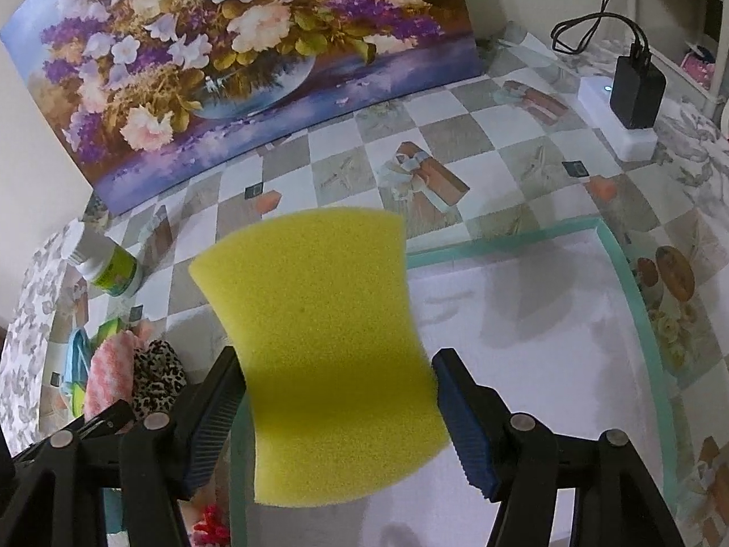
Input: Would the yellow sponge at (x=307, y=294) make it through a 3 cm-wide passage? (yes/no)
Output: No.
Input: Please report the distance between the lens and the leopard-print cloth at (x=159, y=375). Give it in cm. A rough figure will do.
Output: Approx. 28 cm.
